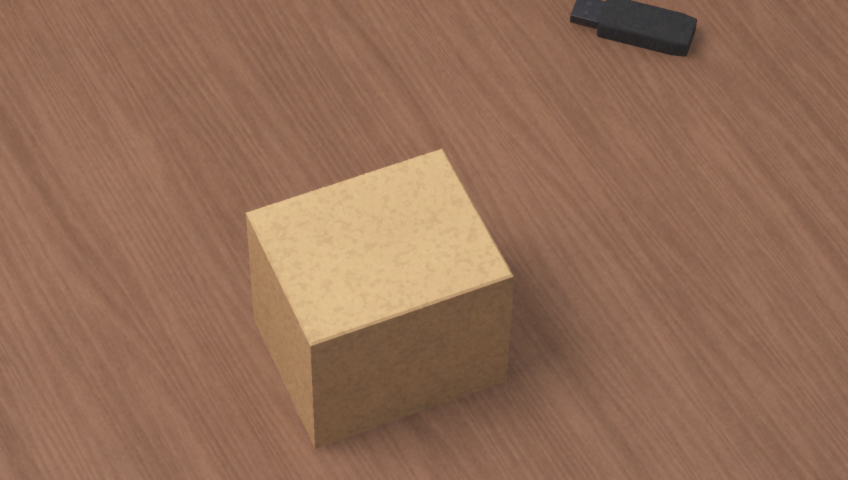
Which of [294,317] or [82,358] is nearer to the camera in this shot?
[294,317]

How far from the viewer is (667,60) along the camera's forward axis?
3.246ft

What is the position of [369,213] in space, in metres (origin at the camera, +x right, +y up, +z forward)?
(-0.019, 0.009, 0.858)

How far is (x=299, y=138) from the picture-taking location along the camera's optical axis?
963mm

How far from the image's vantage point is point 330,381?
846 mm

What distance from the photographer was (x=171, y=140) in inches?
37.86

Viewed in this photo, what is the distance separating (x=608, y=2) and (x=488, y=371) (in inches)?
7.42

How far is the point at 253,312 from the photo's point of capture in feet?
2.97

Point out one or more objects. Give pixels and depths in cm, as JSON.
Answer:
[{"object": "USB stick", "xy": [637, 24], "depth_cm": 98.8}]

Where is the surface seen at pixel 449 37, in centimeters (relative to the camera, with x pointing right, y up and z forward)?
(1.0, 8.2, 99.6)

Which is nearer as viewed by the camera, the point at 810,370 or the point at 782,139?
the point at 810,370

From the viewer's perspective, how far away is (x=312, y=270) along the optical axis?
843 millimetres

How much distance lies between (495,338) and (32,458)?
0.556 feet

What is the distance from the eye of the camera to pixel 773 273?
0.93 meters

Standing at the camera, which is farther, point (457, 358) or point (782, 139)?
point (782, 139)

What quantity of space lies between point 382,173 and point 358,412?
0.09m

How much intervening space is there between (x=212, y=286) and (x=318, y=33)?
0.13 metres

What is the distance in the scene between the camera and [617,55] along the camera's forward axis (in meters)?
0.99
